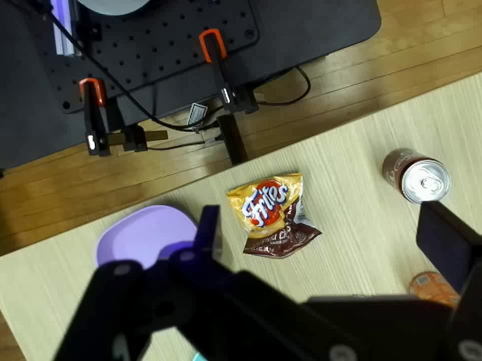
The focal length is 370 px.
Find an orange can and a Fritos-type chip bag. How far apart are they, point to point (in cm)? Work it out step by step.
Orange can: at (430, 286), depth ≈ 51.0 cm
Fritos-type chip bag: at (266, 204), depth ≈ 53.9 cm
Gap across the image ≈ 25.2 cm
Depth gap = 53.9 - 51.0 = 2.9 cm
Distance = √(gap across the image² + depth gap²) = √(25.2² + 2.9²) = 25.4 cm
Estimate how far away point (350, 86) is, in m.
1.193
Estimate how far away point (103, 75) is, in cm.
51.3
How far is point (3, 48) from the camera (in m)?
0.541
